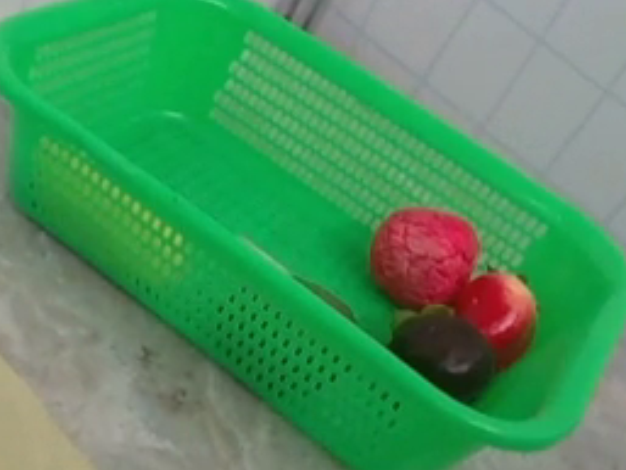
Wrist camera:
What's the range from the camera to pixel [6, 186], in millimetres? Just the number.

579

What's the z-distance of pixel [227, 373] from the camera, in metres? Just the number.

0.540

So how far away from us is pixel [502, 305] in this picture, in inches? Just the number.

23.9

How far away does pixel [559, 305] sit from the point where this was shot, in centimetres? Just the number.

63.3

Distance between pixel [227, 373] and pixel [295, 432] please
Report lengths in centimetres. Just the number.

5.0

